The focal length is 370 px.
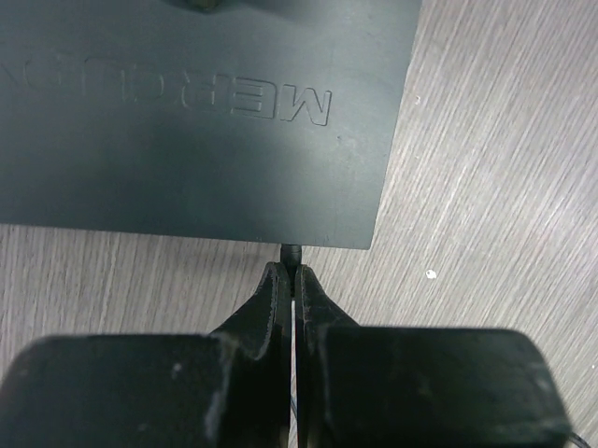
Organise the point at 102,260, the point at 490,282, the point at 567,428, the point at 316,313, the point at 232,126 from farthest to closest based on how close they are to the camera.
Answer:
the point at 490,282, the point at 102,260, the point at 232,126, the point at 316,313, the point at 567,428

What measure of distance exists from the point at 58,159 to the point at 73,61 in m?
0.03

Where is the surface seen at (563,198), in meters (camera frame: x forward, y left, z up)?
(0.175, -0.128, 0.013)

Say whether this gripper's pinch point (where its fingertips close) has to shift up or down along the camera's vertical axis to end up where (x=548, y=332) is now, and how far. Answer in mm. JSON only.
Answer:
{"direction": "down", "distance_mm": 42}

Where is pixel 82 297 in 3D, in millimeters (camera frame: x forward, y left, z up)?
(157, 94, -31)

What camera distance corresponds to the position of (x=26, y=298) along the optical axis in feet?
0.50

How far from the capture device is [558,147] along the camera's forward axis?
0.17m

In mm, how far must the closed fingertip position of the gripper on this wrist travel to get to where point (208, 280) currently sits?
40

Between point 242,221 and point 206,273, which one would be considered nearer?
point 242,221

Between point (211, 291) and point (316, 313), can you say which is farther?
point (211, 291)

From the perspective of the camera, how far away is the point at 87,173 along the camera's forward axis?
11.3 centimetres

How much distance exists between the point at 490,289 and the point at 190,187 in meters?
0.16

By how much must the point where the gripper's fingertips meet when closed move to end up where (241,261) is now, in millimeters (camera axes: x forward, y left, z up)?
(13, 22, 2)

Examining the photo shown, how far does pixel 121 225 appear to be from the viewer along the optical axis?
123mm

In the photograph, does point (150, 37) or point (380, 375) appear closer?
point (380, 375)

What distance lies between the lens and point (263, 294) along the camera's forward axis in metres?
0.10

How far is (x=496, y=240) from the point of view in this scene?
0.584 ft

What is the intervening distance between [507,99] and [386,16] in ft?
0.25

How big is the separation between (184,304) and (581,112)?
0.20m

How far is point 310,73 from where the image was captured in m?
0.11

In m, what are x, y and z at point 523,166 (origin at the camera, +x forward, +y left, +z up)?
(0.166, -0.102, 0.027)

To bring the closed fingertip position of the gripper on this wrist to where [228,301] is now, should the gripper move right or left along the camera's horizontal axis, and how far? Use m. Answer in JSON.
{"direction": "left", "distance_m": 0.029}

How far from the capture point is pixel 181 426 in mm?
29

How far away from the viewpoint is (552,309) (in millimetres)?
199

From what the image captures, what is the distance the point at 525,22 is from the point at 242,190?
0.428 ft

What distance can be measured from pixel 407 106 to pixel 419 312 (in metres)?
0.10

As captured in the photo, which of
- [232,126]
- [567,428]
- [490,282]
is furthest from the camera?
[490,282]
